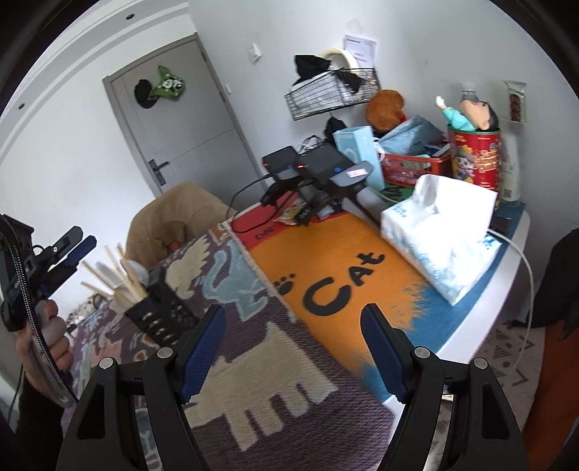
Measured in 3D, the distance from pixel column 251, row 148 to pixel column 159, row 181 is 80.1 centimetres.
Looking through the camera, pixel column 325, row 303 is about 28.3 centimetres away.
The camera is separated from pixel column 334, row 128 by 49.5 centimetres.
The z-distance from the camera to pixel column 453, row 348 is 16.4 centimetres.
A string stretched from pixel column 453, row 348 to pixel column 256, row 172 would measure 191.4 centimetres.
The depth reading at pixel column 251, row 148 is 168.0 centimetres.
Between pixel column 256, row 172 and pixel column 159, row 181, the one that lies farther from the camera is pixel column 256, row 172.
